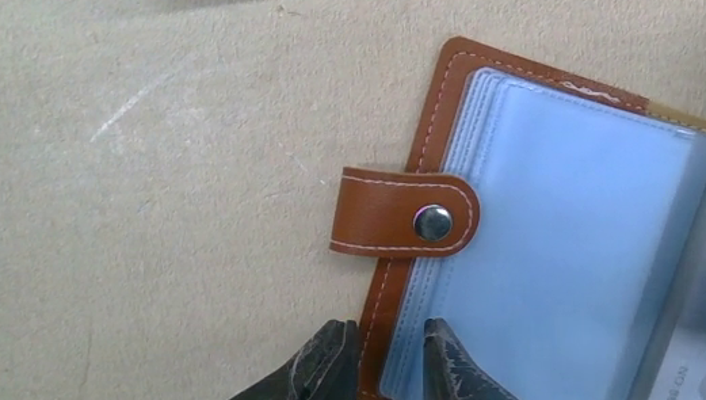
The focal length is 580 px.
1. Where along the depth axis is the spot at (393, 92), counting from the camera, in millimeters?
It's about 157mm away.
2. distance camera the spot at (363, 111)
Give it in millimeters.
Looks like 158mm.
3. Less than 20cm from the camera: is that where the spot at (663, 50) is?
yes
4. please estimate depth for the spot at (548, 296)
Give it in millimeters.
About 149mm.
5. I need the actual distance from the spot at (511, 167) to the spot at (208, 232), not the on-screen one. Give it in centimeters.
8.3cm
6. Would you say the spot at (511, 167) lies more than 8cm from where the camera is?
yes
